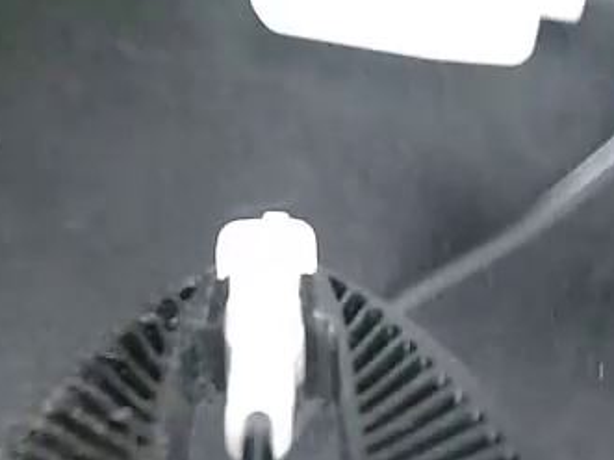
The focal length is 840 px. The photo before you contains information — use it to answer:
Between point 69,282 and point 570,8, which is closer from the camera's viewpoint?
point 570,8

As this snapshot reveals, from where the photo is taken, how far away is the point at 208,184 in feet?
0.62

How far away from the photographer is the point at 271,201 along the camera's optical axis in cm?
19.2

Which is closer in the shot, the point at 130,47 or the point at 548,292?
the point at 130,47

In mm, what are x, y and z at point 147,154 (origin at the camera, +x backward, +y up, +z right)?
(-186, 17, -35)

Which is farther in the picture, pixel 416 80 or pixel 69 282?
pixel 69 282

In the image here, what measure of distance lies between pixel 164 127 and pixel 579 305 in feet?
0.35

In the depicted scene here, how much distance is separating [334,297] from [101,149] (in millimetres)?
85

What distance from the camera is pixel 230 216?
194 mm

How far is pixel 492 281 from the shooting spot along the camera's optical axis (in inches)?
7.93

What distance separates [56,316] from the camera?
20.9 centimetres

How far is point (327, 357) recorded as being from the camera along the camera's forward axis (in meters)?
0.12

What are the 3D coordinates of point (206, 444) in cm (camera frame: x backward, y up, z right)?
(-22.6, -5.7, -2.6)

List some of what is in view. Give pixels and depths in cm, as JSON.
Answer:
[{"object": "plug", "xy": [268, 332], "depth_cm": 12.0}]

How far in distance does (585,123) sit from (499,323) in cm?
5.4

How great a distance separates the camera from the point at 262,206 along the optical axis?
7.57 inches

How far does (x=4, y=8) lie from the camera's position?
17.0 cm

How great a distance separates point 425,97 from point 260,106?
0.04 metres
